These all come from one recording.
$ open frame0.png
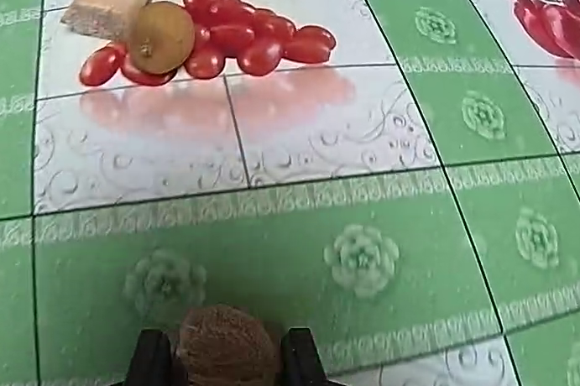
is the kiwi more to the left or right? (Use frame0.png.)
left
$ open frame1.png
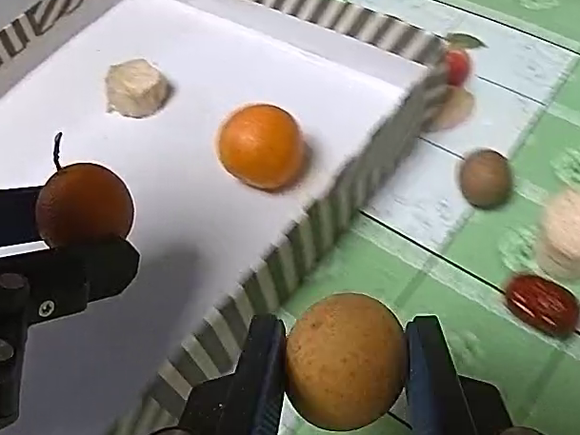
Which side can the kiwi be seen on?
right
